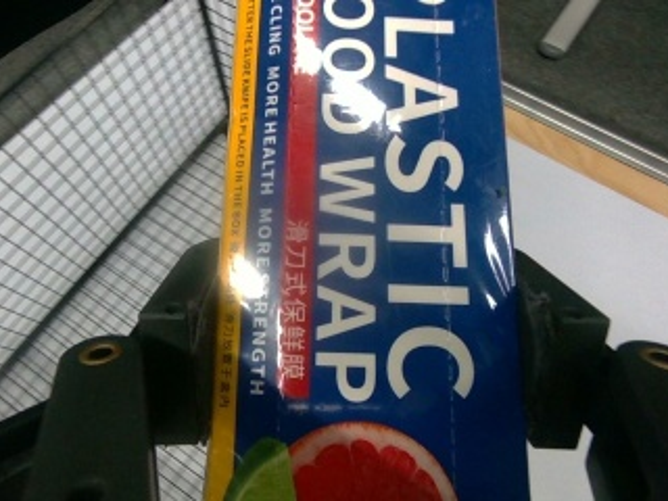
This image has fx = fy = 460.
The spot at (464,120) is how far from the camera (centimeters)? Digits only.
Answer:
9.2
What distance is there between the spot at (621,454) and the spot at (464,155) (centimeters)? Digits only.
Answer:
5.5
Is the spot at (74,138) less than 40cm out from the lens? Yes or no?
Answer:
Yes.
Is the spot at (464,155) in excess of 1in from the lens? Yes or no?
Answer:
Yes.
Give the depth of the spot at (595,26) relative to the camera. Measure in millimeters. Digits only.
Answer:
1291
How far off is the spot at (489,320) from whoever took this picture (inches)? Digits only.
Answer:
3.3
